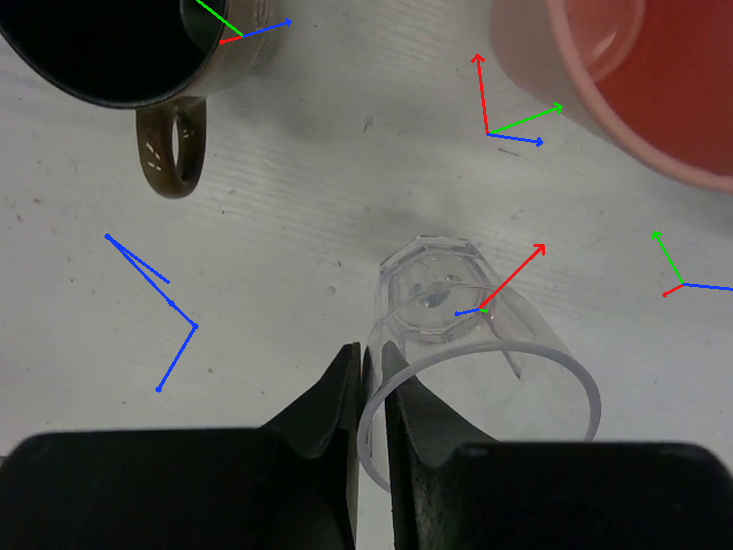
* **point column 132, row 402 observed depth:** 27 centimetres
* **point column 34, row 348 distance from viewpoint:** 26 centimetres
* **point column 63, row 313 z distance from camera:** 25 centimetres
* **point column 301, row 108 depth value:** 19 centimetres
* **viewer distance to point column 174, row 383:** 26 centimetres
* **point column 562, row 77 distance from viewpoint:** 7 centimetres
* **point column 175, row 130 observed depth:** 15 centimetres
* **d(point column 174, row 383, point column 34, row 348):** 8 centimetres
